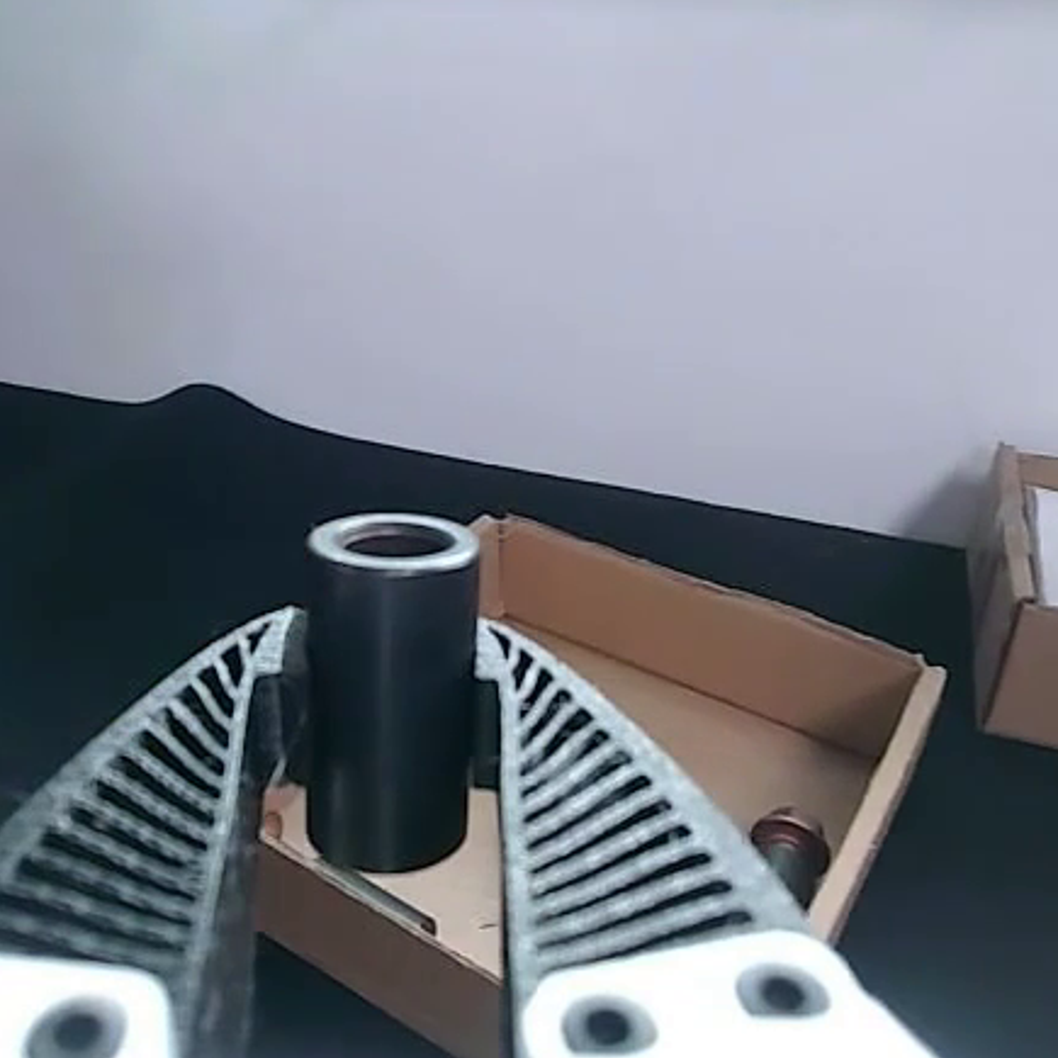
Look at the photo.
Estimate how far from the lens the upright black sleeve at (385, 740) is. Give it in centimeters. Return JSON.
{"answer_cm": 12.0}
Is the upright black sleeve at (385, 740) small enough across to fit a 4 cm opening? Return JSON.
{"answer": true}
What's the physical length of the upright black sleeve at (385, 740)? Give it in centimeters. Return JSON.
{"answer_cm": 4.1}
